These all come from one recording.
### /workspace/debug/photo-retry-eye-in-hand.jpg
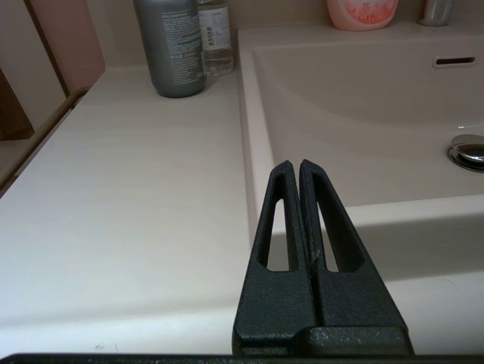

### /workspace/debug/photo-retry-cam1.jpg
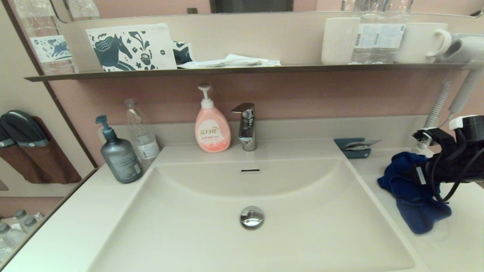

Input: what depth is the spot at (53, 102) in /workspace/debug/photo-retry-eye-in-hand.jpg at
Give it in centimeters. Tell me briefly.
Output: 59.6 centimetres or so.
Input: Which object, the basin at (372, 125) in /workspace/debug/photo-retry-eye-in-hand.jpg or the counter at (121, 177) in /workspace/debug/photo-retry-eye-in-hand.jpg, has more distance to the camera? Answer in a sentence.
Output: The basin is the farther one.
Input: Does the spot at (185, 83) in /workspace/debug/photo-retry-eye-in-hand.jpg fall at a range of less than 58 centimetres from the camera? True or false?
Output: true
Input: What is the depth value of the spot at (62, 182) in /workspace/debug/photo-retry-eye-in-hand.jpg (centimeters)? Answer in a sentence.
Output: It's 31.9 centimetres away.
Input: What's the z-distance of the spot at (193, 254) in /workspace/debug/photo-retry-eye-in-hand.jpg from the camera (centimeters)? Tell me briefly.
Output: Depth: 24.1 centimetres.
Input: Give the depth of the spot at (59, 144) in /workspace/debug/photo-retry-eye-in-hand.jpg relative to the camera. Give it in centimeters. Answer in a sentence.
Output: I'd estimate 37.1 centimetres.
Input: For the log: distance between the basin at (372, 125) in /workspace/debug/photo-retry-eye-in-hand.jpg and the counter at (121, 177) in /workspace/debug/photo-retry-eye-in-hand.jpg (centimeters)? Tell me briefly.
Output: roughly 35.0 centimetres
